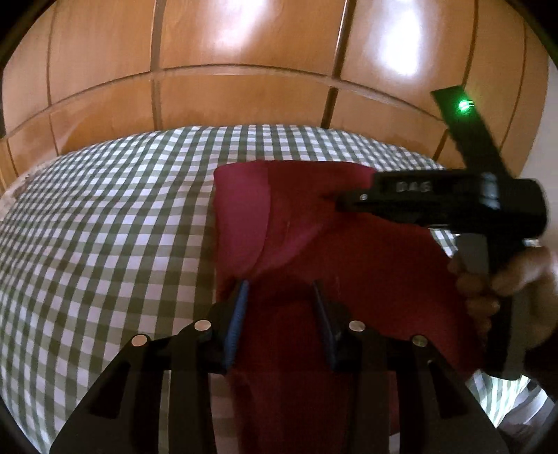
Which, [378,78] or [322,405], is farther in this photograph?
[378,78]

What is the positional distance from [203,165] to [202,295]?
0.208m

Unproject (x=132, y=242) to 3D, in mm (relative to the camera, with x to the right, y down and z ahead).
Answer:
(-148, 10, 182)

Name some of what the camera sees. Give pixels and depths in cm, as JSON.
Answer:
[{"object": "dark red garment", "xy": [299, 227], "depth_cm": 15.4}, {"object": "green-and-white checked sheet", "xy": [105, 216], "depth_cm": 19.9}]

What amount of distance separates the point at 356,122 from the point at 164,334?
532mm

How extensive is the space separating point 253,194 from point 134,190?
0.628 feet

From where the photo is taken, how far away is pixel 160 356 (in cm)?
6.3

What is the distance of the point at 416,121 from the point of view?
1.401 ft

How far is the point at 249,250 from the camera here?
0.136 m

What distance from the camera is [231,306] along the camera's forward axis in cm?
9.2

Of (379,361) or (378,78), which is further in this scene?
(378,78)

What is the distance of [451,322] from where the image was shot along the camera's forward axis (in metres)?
0.111

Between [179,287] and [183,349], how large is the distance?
4.31 inches

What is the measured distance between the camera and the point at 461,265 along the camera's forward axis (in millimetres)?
127

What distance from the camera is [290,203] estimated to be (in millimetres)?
169

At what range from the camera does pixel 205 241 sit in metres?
0.197

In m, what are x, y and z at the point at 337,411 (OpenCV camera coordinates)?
(0.030, 0.089, 0.078)

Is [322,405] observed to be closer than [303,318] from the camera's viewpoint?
Yes
